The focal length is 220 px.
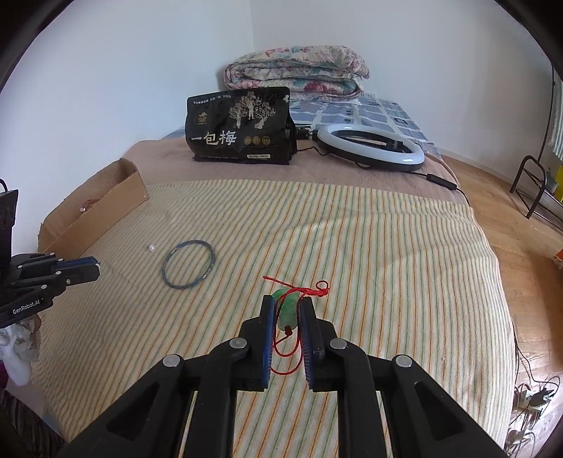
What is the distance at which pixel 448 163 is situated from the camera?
44.41 inches

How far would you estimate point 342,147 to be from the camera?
37.1 centimetres

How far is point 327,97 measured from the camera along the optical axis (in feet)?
2.94

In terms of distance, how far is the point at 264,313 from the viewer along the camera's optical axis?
0.10 metres

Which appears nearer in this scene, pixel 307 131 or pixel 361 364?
pixel 361 364

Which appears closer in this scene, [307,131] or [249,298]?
[249,298]

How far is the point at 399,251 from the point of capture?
0.751 feet

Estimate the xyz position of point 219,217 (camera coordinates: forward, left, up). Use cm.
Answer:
(29.2, 8.9, 3.8)

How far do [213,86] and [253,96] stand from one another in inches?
34.57

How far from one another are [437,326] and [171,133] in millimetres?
1015

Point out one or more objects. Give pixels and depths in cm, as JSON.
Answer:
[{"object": "green pendant", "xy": [289, 307], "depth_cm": 12.4}]

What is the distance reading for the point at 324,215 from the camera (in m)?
0.28

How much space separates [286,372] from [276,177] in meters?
0.30

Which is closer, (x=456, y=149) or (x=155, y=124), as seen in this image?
(x=155, y=124)

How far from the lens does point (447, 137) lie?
1.12 metres

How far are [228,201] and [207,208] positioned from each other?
34mm

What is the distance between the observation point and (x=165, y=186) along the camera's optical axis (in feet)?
1.23

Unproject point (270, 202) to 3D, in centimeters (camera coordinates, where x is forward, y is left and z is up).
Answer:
(30.6, 1.8, 6.1)
